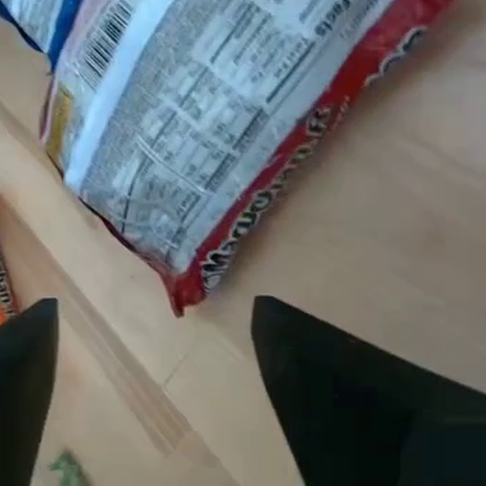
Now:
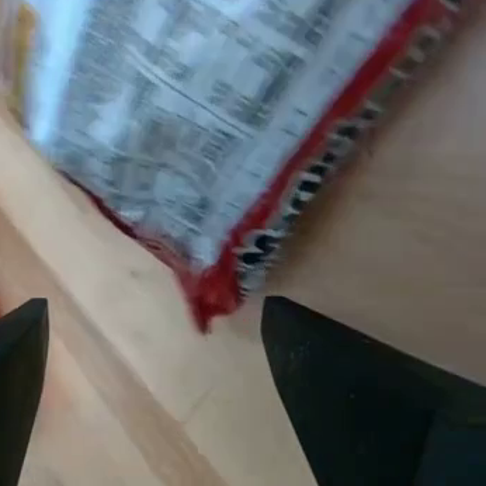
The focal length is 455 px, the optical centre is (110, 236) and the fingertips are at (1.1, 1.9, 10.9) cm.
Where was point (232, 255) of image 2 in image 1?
[198, 265]
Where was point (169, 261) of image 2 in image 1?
[157, 268]
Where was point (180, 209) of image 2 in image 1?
[165, 234]
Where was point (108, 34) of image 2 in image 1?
[125, 126]
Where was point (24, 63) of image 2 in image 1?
[64, 129]
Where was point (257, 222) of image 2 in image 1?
[213, 245]
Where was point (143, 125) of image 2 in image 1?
[144, 183]
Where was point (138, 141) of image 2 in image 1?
[140, 191]
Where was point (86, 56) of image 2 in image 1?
[109, 136]
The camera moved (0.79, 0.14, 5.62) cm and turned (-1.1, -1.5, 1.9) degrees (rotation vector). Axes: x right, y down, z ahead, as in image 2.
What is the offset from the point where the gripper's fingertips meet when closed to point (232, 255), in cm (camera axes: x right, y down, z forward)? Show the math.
In image 1: (198, 265)
Lens distortion: small
Corrected for the turn = (198, 265) rotated by (1.1, 1.5, -1.9) degrees = (211, 253)
Disparity in x = 211 − 232 = -21 px
Pixels from centre = 211 − 110 = 101 px
Depth = (focal length × move right − pixels from centre × move ahead) / disparity = (455 × 0.79 − 101 × 5.62) / (-21) = (359.45 − 567.62) / (-21) = -208.17 / (-21) = 9.9 cm
Right of the camera = (x − centre x) × depth / focal length = (232 − 110) × 9.9 / 455 = 2.7 cm
Down from the camera = (y − centre y) × depth / focal length = (255 − 236) × 9.9 / 455 = 0.4 cm
Offset = (right, down, depth) − fingertips = (2.7, 0.4, 9.9) − (1.1, 1.9, 10.9) = (1.6, -1.5, -1.0) cm
Is that point where the fingertips would close? maybe
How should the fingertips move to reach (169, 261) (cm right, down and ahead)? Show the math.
In image 1: (157, 268)
Lens distortion: small
Corrected for the turn = (157, 268) rotated by (1.1, 1.5, -1.9) degrees = (170, 258)
Disparity in y = 258 − 261 = -3 px, too small to triangulate
Depth ≈ 11.2 cm
Right of the camera = (x − centre x) × depth / focal length = (169 − 110) × 11.2 / 455 = 1.5 cm
Down from the camera = (y − centre y) × depth / focal length = (261 − 236) × 11.2 / 455 = 0.6 cm
Offset = (right, down, depth) − fingertips = (1.5, 0.6, 11.2) − (1.1, 1.9, 10.9) = (0.4, -1.3, 0.3) cm
Is that point where the fingertips would close? maybe
